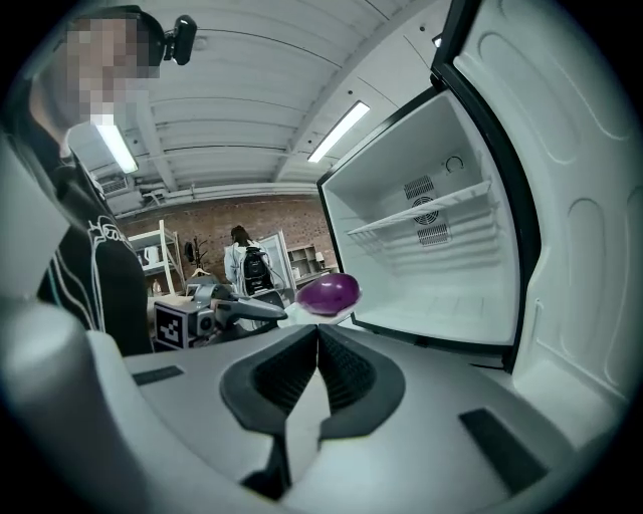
Input: Depth to the eggplant at pixel [328, 292], please.
Output: Depth: 16.9 centimetres.
Input: What's the distance from my viewpoint to the spot at pixel [266, 219]?
Output: It's about 298.3 centimetres away.
Input: I'd like the distance from the camera to the spot at pixel [401, 256].
Output: 49.1 centimetres or so.
Input: What distance separates the spot at pixel [208, 164] from the camera?
Output: 195.7 centimetres.
Input: What depth would a depth sensor at the camera report for the spot at pixel [398, 252]?
Output: Roughly 49.8 centimetres.
